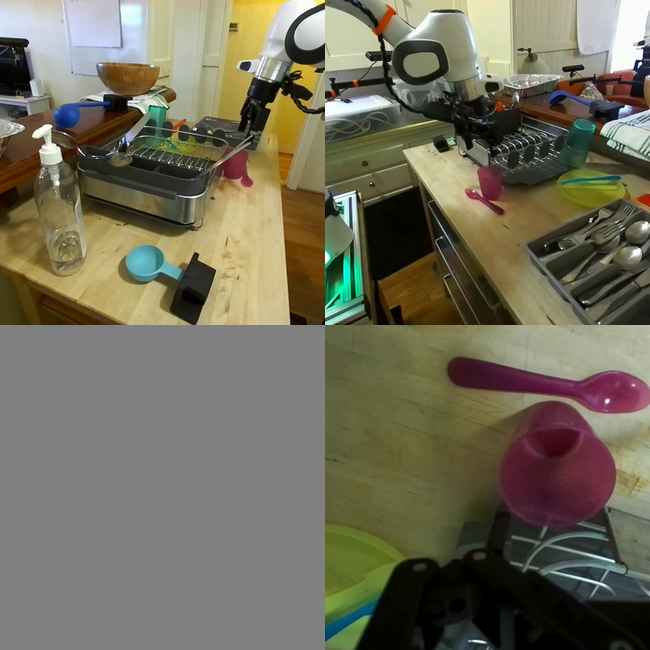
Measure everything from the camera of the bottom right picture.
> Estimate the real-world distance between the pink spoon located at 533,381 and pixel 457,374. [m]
It's about 0.059 meters.
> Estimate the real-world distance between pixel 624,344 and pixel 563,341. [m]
It's about 0.046 meters.
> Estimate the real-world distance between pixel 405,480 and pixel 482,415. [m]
It's about 0.099 meters.
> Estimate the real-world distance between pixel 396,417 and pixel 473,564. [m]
It's about 0.211 meters.
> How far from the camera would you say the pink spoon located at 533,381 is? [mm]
Depth: 258 millimeters.
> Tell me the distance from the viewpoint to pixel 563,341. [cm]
About 24.2 centimeters from the camera.
